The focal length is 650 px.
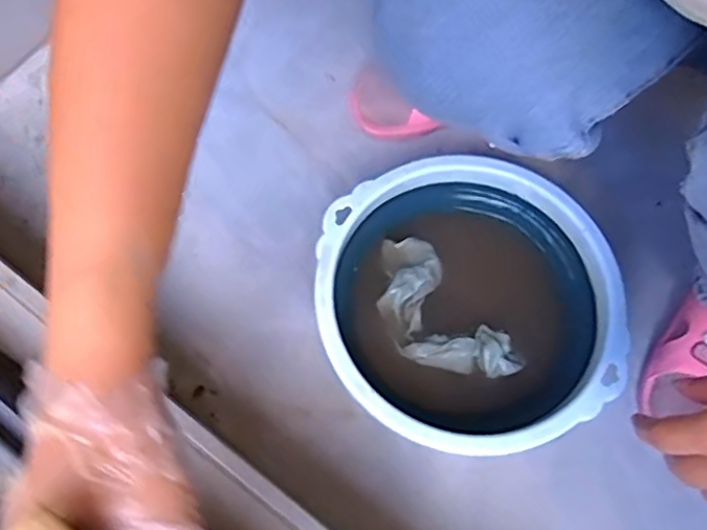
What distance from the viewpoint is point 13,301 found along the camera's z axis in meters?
0.430

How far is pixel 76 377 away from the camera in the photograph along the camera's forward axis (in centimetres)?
21.4

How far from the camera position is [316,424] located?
21.54 inches

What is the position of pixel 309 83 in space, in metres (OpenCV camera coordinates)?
(-0.044, -0.180, 0.647)

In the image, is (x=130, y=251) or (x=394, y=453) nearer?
(x=130, y=251)

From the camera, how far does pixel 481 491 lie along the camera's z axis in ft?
1.861

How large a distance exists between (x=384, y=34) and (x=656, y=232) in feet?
1.388

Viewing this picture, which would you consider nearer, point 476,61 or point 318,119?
point 476,61

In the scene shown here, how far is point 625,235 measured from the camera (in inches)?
25.22

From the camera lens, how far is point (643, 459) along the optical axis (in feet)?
1.878

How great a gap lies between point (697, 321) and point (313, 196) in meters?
0.349

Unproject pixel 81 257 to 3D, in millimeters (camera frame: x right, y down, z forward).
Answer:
(-97, -3, 229)

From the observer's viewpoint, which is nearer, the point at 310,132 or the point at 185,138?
the point at 185,138

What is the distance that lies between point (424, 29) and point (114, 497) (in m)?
0.235

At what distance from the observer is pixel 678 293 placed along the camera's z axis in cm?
60.9

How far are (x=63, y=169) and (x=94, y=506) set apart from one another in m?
0.120

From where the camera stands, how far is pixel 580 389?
1.600ft

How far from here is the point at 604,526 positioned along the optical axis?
21.93 inches

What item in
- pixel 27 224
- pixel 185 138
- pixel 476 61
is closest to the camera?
pixel 185 138

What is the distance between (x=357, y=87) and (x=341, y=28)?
0.256 ft

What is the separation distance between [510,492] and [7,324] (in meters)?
0.422

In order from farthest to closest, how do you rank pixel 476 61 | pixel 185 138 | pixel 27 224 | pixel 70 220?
pixel 27 224, pixel 476 61, pixel 185 138, pixel 70 220

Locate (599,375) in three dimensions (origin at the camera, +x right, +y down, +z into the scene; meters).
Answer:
(0.179, 0.081, 0.487)
